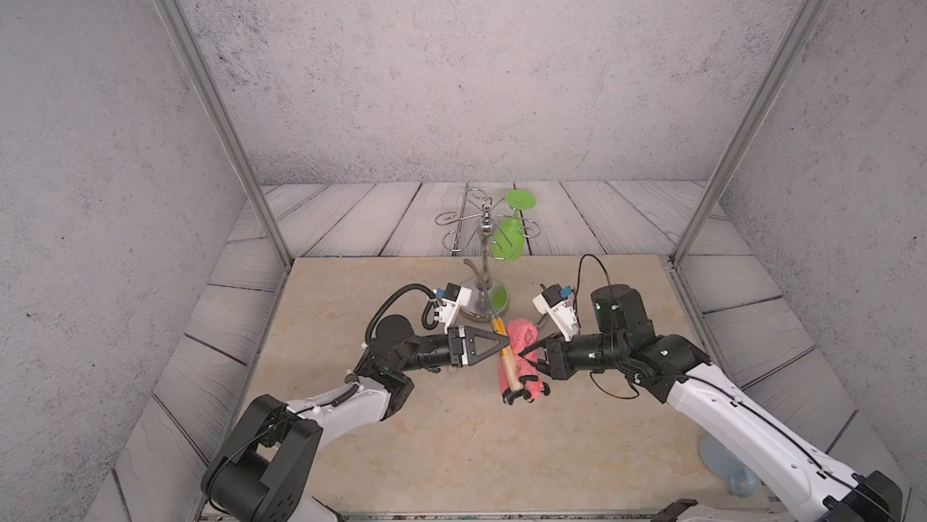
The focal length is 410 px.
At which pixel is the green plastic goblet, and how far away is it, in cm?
(510, 231), 100.5 cm
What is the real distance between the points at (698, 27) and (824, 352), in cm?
67.2
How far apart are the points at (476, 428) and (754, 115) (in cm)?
92.3
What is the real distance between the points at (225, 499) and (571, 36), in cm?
95.3
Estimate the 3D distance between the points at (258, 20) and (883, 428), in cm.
131.7
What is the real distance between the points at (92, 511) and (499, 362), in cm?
65.4
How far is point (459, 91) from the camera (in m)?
0.910
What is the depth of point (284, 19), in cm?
80.2
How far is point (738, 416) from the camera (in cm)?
47.2
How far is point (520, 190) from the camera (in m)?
1.094
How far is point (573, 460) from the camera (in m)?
0.859
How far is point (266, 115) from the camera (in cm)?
94.1
